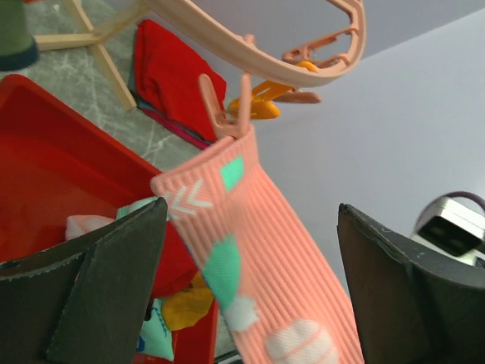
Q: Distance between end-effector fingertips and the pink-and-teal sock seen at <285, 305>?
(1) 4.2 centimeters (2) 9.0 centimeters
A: 2
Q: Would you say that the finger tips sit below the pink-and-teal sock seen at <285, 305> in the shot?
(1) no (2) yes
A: 1
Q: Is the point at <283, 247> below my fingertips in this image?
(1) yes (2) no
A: 1
